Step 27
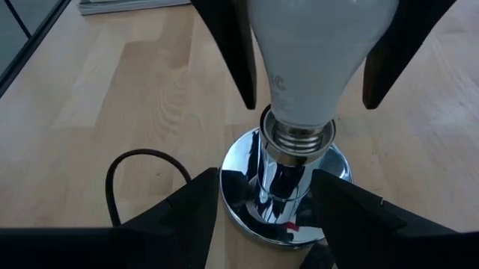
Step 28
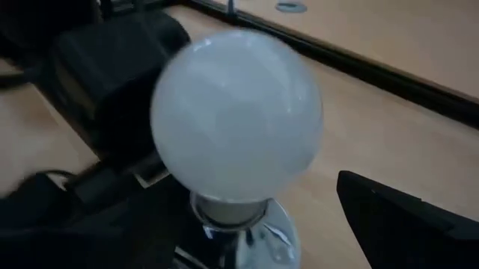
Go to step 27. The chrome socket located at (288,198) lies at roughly 16.5 cm from the camera.
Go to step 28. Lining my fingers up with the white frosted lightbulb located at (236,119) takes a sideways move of 1.2 cm left.
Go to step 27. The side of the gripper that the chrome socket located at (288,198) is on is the right.
